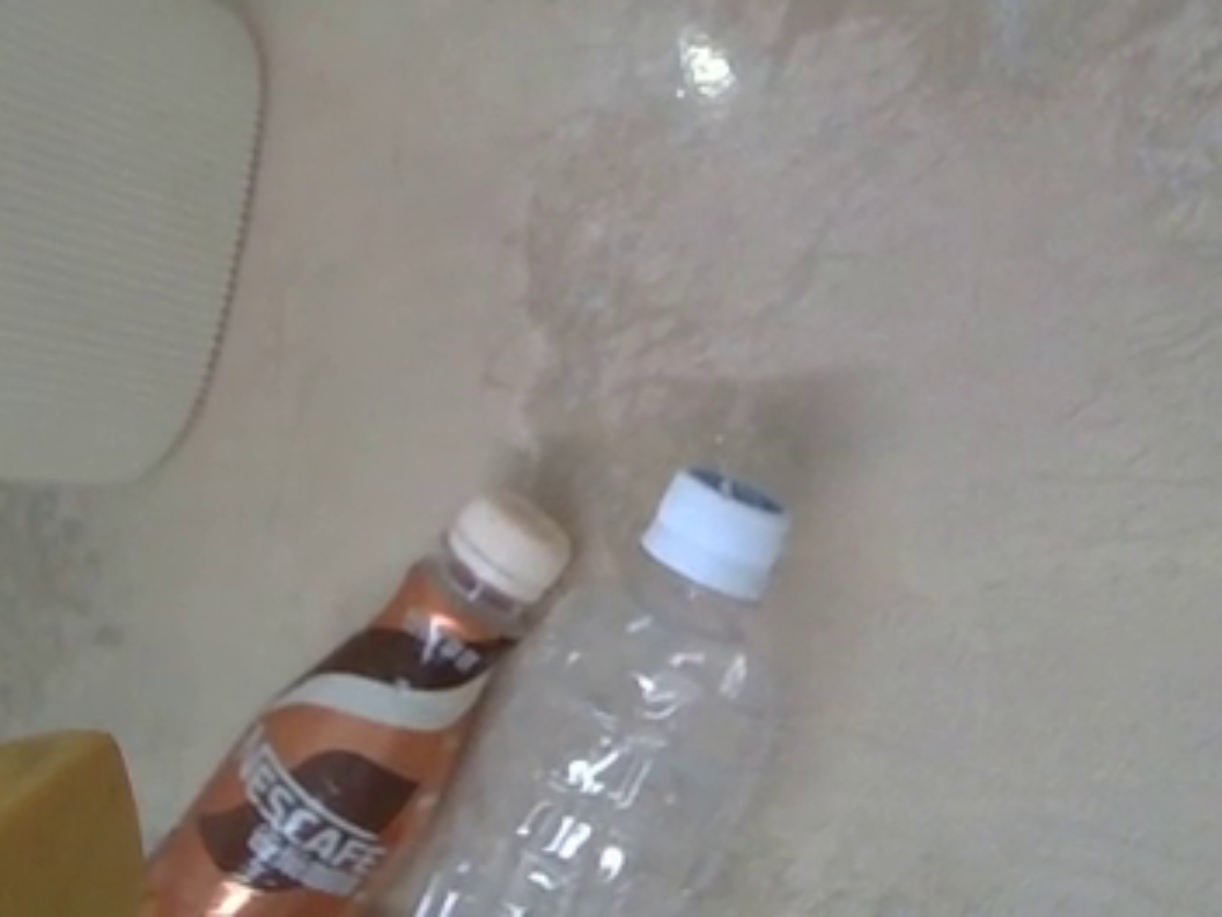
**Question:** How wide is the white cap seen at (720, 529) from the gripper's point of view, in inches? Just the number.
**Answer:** 1.2

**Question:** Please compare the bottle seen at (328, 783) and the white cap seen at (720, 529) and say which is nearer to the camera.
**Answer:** white cap

